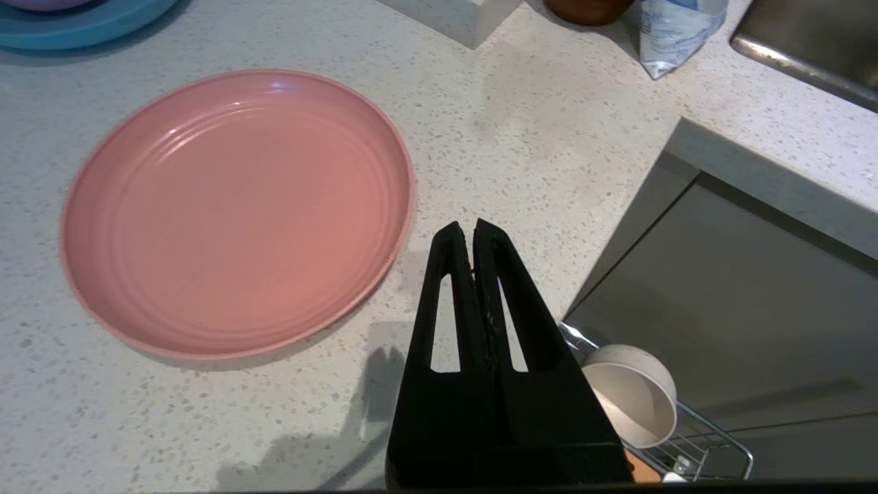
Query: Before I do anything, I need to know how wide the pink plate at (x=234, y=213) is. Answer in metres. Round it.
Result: 0.20 m
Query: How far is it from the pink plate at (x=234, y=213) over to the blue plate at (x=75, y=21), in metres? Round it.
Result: 0.22 m
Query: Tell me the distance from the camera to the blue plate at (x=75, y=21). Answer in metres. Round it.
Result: 0.35 m
